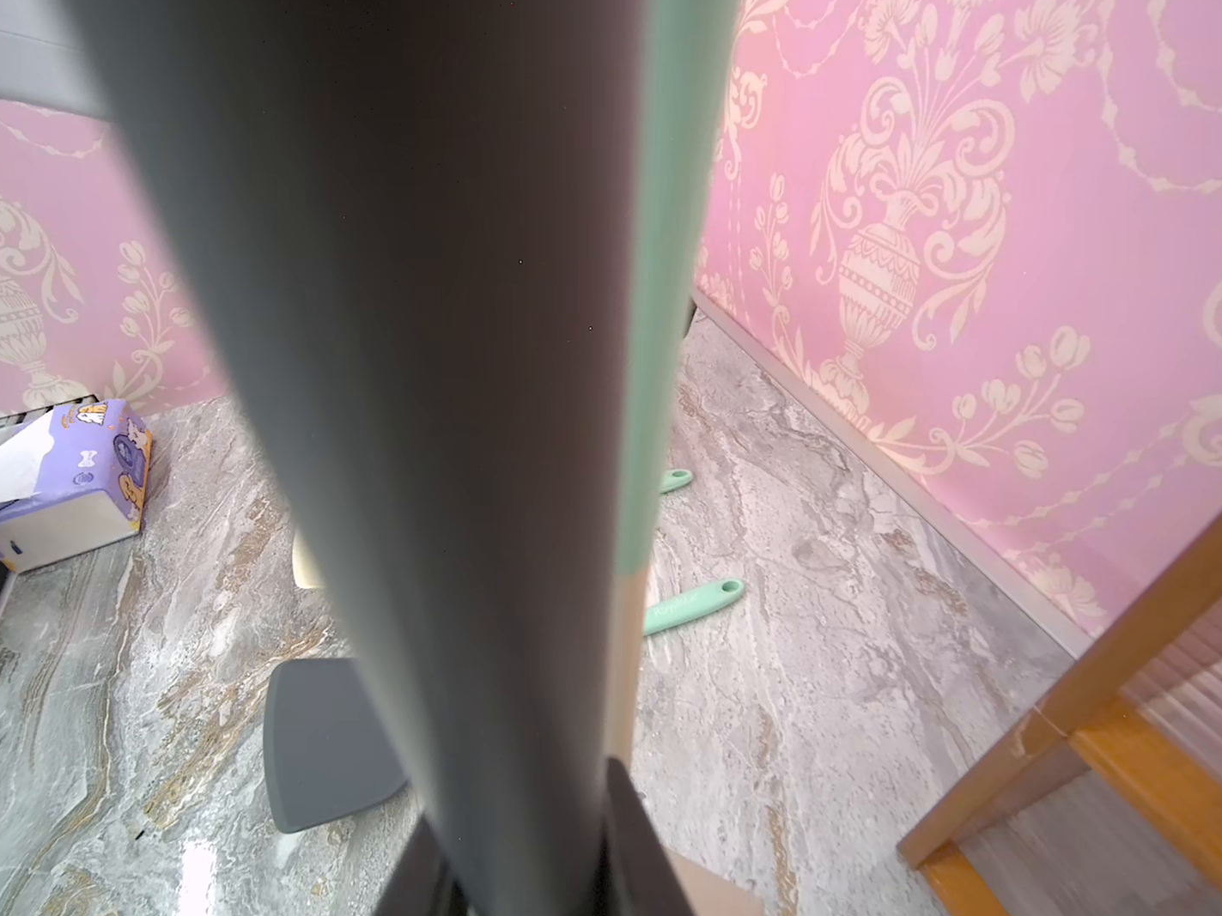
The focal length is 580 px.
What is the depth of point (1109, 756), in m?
0.177
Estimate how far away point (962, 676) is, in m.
0.358
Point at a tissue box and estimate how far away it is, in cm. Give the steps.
Location: (87, 444)
Edge pixels: (40, 419), (84, 551)
Span in pixels = sqrt((84 - 40)^2 + (551 - 419)^2) = 139 px
Real span: about 12.0 cm
Distance from the camera = focal length * real span / span in pixels = 580 * 12.0 / 139 = 50.1 cm
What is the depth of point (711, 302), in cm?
69.3
